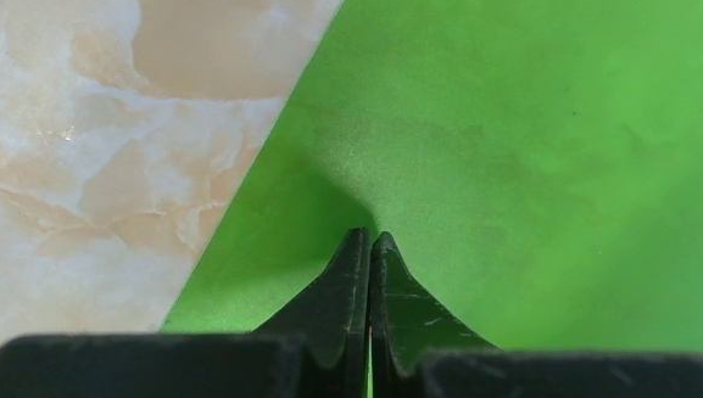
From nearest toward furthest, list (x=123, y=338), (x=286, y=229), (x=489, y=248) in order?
(x=123, y=338) < (x=286, y=229) < (x=489, y=248)

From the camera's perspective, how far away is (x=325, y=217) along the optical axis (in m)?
0.147

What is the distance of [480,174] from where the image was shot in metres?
0.158

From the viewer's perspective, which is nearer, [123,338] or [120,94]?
[123,338]

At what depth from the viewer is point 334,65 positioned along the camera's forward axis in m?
0.132

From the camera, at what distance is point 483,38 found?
5.59 inches

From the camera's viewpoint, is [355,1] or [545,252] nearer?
[355,1]

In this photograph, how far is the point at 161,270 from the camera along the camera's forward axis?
5.40 inches

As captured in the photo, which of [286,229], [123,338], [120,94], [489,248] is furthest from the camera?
[489,248]

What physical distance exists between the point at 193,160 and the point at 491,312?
110 millimetres

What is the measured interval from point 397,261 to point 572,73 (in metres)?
0.085

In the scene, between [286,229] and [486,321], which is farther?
[486,321]

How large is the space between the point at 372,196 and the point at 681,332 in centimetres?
15.8

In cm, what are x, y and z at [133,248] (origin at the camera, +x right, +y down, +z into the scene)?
(-5.4, 1.2, 13.3)

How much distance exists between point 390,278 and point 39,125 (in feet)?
0.274

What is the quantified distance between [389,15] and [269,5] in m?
0.030

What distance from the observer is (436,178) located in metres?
0.153

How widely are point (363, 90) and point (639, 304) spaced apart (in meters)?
0.144

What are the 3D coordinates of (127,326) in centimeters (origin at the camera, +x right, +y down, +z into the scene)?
(-5.8, 3.3, 14.0)

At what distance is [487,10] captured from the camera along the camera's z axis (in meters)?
0.140

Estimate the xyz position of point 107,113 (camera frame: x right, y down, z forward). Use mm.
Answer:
(-55, -19, 120)

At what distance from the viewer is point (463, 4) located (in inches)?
5.39

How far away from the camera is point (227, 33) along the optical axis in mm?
122
